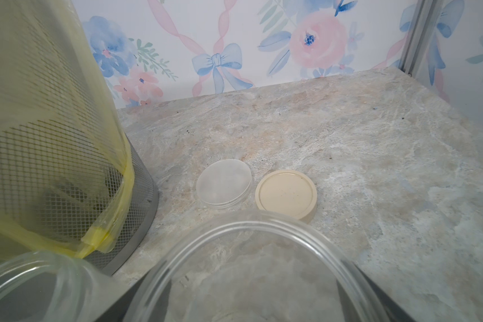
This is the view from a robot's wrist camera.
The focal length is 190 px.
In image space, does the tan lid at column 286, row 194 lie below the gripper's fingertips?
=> No
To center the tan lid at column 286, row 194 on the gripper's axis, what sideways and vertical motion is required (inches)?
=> 1.3 inches right and 2.2 inches down
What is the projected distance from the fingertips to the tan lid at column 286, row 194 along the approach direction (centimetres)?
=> Approx. 14.3 centimetres
